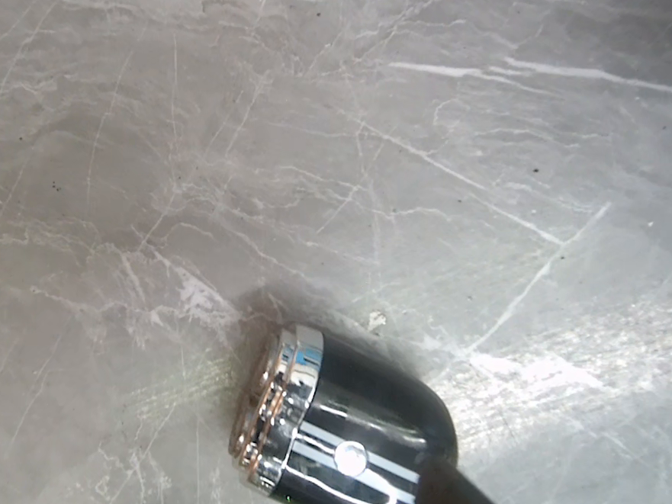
the surface at (x=116, y=357) observed depth:
197 millimetres
the surface at (x=422, y=282) ↔ the surface at (x=554, y=101) distance:
77 millimetres
the surface at (x=317, y=236) depth:
204 millimetres
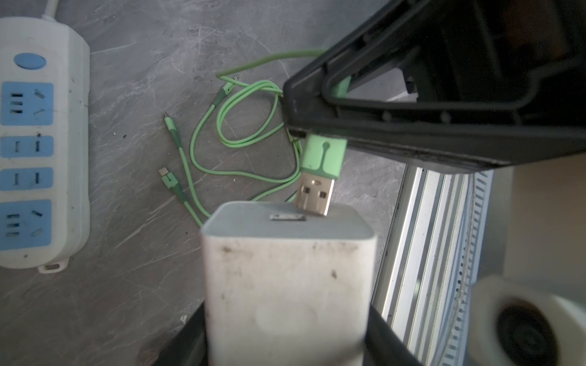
the surface at (x=169, y=34) observed depth:
222 millimetres
the surface at (x=142, y=287) ↔ the surface at (x=249, y=104) distance:
204 millimetres
the surface at (x=61, y=332) depth:
179 millimetres
